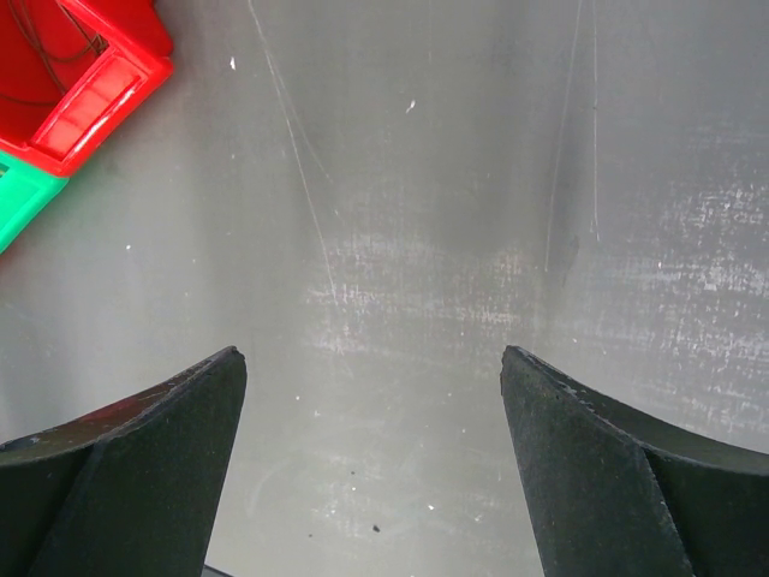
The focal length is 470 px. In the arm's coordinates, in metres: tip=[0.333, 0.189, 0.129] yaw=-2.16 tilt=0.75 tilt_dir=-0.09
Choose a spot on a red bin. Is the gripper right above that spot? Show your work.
Red bin: pixel (73, 102)
Going straight down, the gripper lands at: (463, 285)
Gap right in the image ≈ -0.215 m
Gap up in the image ≈ 0.096 m
Image right, in the arm's axes = (cos(yaw), sin(yaw)) = (cos(-2.16), sin(-2.16)) = (-0.556, -0.831)
Image up, in the arm's axes = (-sin(yaw), cos(yaw)) = (0.831, -0.556)
Move = gap right · image right + gap up · image up = -0.215 · (-0.556, -0.831) + 0.096 · (0.831, -0.556) = (0.199, 0.125) m
Target = tip + move = (0.333, 0.189) + (0.199, 0.125) = (0.532, 0.314) m
Length of the move = √(0.199² + 0.125²) = 0.235 m
Lined up (within 0.02 m)? 0.235 ≥ 0.02, so no
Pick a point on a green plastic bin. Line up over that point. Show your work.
Green plastic bin: pixel (28, 189)
Going straight down, the gripper lands at: (463, 285)
Gap right in the image ≈ -0.286 m
Gap up in the image ≈ 0.047 m
Image right, in the arm's axes = (cos(yaw), sin(yaw)) = (cos(-2.16), sin(-2.16)) = (-0.556, -0.831)
Image up, in the arm's axes = (-sin(yaw), cos(yaw)) = (0.831, -0.556)
Move = gap right · image right + gap up · image up = -0.286 · (-0.556, -0.831) + 0.047 · (0.831, -0.556) = (0.198, 0.212) m
Target = tip + move = (0.333, 0.189) + (0.198, 0.212) = (0.531, 0.401) m
Length of the move = √(0.198² + 0.212²) = 0.290 m
Already lined up (within 0.02 m)? 0.290 ≥ 0.02, so no
